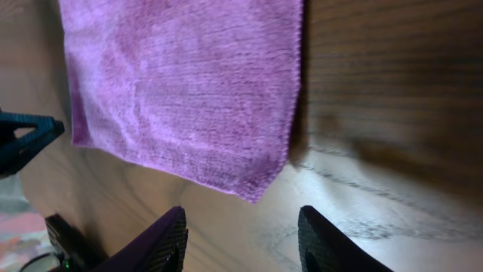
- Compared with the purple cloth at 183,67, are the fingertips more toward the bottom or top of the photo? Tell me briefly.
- The fingertips are closer to the bottom edge than the purple cloth at 183,67.
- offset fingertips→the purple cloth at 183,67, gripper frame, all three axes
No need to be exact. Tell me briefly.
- Looks like 4 cm left, 4 cm up and 10 cm forward.
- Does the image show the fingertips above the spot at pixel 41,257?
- Yes.
